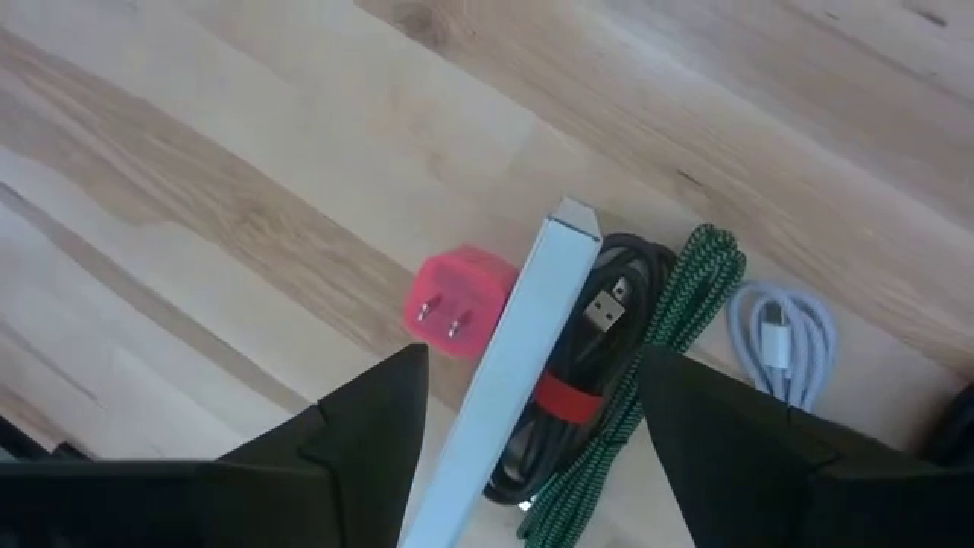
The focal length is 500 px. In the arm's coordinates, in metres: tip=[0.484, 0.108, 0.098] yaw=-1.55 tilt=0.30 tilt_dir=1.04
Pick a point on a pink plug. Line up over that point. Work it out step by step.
Pink plug: pixel (458, 299)
Where the gripper would land: (549, 335)
Offset right in the image ≈ -0.039 m
Offset up in the image ≈ -0.004 m
Image right, in the arm's axes = (cos(yaw), sin(yaw)) = (cos(-1.55), sin(-1.55)) = (0.021, -1.000)
Image up, in the arm's axes = (-sin(yaw), cos(yaw)) = (1.000, 0.021)
Move = offset right * image right + offset up * image up = -0.039 * (0.021, -1.000) + (-0.004) * (1.000, 0.021) = (-0.005, 0.039) m
New position = tip + move = (0.484, 0.108) + (-0.005, 0.039) = (0.479, 0.147) m
Length of the move = sqrt((-0.005)^2 + 0.039^2) = 0.039 m
Already lined up (within 0.02 m)? 0.039 >= 0.02, so no
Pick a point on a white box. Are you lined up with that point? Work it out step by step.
White box: pixel (510, 379)
Where the gripper would land: (549, 335)
Offset right in the image ≈ -0.009 m
Offset up in the image ≈ -0.013 m
Image right, in the arm's axes = (cos(yaw), sin(yaw)) = (cos(-1.55), sin(-1.55)) = (0.021, -1.000)
Image up, in the arm's axes = (-sin(yaw), cos(yaw)) = (1.000, 0.021)
Move = offset right * image right + offset up * image up = -0.009 * (0.021, -1.000) + (-0.013) * (1.000, 0.021) = (-0.013, 0.009) m
New position = tip + move = (0.484, 0.108) + (-0.013, 0.009) = (0.471, 0.117) m
Length of the move = sqrt((-0.013)^2 + 0.009^2) = 0.016 m
Lined up (within 0.02 m)? 0.016 < 0.02, so yes
